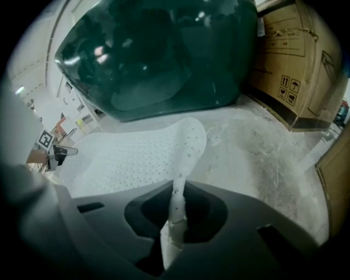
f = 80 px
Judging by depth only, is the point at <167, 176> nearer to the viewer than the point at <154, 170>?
yes
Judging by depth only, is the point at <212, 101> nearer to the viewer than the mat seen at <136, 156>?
no
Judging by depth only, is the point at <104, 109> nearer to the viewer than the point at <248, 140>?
no
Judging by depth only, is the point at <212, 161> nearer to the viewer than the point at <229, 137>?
yes
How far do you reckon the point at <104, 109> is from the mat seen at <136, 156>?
I'd say 41.9 cm.
